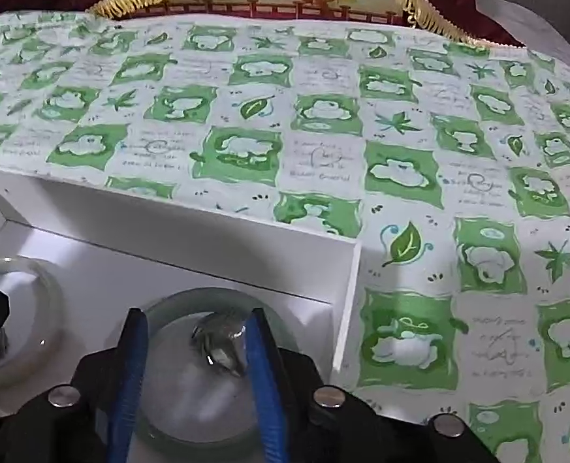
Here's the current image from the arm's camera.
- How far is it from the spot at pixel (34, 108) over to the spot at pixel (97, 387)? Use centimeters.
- About 26.2 cm
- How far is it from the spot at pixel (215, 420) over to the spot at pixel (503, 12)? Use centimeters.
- About 61.8 cm
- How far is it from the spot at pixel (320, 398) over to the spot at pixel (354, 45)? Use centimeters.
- About 30.8 cm
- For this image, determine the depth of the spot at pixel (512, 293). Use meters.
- About 0.174 m
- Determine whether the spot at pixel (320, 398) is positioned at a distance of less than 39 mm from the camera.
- No
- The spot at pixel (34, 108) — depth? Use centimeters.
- About 25.0 cm
